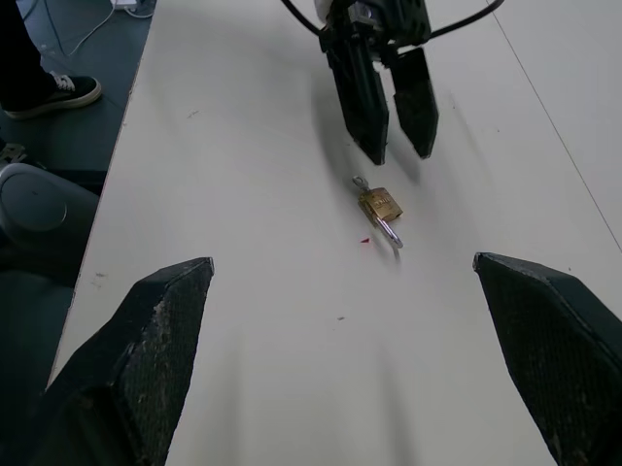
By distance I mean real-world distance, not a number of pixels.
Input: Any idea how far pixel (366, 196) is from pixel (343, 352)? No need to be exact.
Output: 11 cm.
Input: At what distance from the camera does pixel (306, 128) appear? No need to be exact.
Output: 29 cm.
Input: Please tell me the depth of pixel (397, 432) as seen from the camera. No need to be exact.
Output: 20 cm.
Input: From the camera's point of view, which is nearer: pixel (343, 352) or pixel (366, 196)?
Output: Pixel (343, 352).
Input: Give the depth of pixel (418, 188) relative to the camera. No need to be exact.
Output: 29 cm.
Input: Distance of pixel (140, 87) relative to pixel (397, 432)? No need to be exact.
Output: 28 cm.
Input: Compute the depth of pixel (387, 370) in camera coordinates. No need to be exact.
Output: 21 cm.
